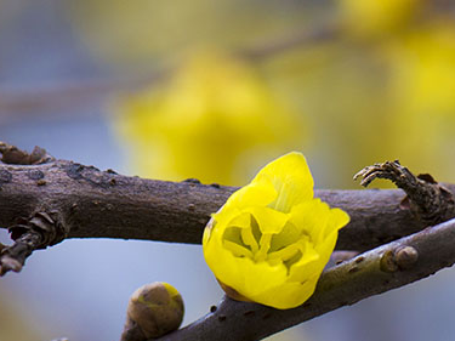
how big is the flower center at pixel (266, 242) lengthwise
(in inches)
0.4in.
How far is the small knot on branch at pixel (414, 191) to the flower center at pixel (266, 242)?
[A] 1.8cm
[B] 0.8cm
A
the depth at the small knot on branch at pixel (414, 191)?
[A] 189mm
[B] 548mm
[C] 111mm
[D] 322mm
A
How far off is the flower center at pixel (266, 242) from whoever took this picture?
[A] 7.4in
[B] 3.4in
A
